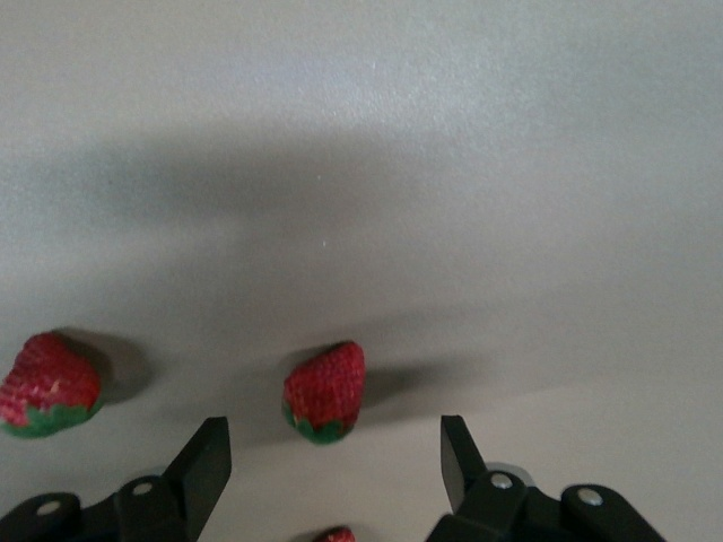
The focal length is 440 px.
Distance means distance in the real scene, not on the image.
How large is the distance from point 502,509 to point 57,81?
7.24 inches

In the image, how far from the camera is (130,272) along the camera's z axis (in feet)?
0.54

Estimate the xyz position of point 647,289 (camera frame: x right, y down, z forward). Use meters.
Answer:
(0.117, 0.007, 0.178)

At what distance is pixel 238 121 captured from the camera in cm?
15.1

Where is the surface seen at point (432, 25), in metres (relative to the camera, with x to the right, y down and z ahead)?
(0.023, -0.083, 0.146)

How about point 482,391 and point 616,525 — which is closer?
point 616,525

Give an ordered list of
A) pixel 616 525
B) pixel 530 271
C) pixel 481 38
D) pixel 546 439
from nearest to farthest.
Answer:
pixel 616 525
pixel 481 38
pixel 530 271
pixel 546 439

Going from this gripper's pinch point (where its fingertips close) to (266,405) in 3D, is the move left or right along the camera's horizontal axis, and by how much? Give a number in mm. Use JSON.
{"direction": "left", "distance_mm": 31}

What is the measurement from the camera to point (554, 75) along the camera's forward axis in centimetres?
15.3

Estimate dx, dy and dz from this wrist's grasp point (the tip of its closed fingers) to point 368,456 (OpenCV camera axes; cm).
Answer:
(1.3, 2.2, 3.0)

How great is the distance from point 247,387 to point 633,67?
0.622 ft

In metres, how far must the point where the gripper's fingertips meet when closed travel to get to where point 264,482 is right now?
0.06

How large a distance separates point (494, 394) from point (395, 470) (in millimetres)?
56

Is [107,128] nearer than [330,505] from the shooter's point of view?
Yes

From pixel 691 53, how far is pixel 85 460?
0.29 m

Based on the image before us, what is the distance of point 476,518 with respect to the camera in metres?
0.09

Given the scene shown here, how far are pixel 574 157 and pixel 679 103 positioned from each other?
0.04 meters

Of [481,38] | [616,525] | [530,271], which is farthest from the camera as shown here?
[530,271]

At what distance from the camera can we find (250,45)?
0.14m

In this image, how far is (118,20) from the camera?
14.0 centimetres

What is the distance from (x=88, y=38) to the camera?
141 mm

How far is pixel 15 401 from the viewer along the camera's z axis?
0.16 meters

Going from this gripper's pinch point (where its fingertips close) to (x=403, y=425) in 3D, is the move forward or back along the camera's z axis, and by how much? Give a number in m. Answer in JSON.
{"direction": "forward", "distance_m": 0.027}

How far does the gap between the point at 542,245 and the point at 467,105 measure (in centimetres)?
6.1

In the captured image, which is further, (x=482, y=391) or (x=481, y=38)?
(x=482, y=391)

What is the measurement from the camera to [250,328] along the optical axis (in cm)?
17.4

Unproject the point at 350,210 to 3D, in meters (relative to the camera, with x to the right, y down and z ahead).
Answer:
(-0.005, -0.023, 0.162)
